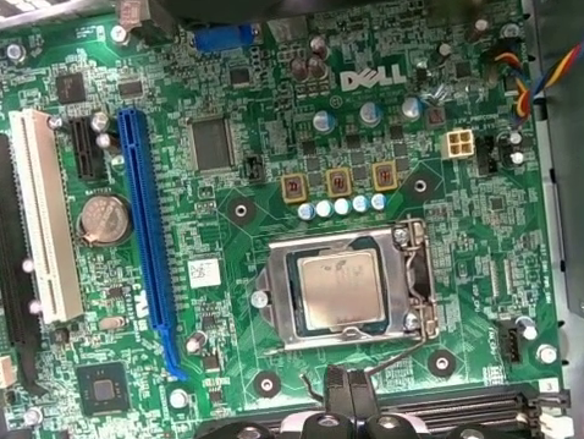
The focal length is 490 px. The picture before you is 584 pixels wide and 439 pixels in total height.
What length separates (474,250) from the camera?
19.6 cm

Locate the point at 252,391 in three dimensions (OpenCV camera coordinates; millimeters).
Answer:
(-17, 75, 209)

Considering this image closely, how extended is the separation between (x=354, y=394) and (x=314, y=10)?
11.7cm

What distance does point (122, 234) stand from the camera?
20.7 centimetres

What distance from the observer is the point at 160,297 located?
0.658ft

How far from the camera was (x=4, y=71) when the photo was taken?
21.6cm

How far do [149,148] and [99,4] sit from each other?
60 mm

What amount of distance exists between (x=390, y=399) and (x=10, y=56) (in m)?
0.22

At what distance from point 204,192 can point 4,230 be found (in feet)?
0.27

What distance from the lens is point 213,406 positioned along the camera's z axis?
21.0 centimetres

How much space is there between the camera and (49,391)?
21.8cm

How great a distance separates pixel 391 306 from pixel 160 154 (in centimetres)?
11.6

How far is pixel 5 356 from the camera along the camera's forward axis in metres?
0.22

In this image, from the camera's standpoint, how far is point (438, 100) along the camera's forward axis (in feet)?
0.64

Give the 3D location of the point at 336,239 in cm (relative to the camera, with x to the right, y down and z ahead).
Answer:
(1.9, 0.8, 20.0)

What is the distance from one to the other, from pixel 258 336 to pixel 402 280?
66mm

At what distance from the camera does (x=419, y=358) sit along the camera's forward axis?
200 mm

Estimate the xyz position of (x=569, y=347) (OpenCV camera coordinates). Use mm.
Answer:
(122, 56, 202)
